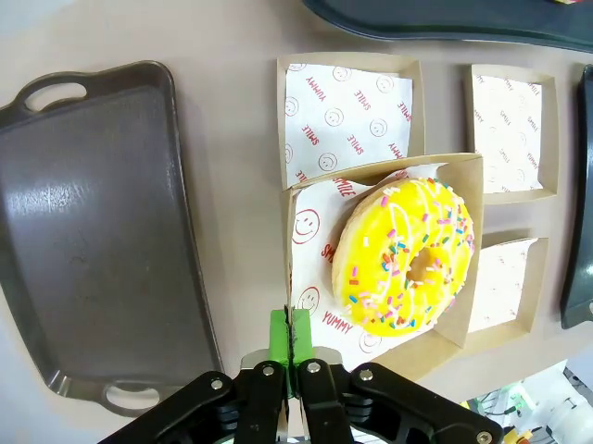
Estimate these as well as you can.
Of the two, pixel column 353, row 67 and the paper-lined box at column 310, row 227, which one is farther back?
pixel column 353, row 67
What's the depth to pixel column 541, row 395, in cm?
54.6
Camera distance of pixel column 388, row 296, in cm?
15.8
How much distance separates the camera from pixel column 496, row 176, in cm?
33.2
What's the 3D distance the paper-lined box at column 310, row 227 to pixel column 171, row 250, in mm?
226
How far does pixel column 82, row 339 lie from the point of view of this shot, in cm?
35.3
